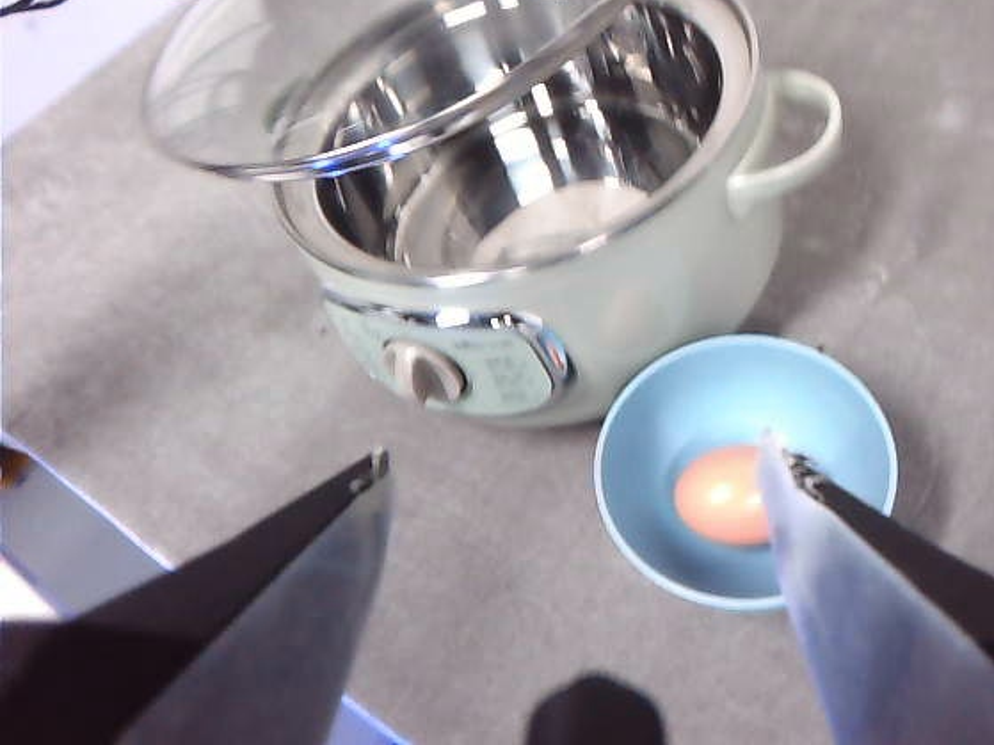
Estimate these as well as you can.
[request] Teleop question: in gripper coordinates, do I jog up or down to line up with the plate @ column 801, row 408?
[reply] down
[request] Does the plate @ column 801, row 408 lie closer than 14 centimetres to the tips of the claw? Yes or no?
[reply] no
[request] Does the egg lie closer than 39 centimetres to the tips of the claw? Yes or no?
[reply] yes
